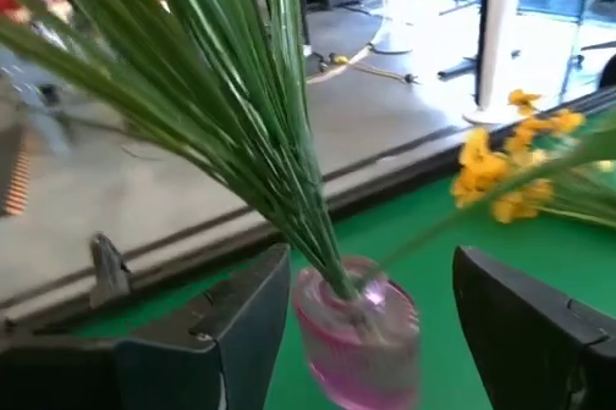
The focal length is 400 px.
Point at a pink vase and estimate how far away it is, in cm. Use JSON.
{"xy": [357, 332], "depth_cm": 15.5}
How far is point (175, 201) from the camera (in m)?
1.988
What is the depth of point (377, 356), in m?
0.154
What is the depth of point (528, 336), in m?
0.070
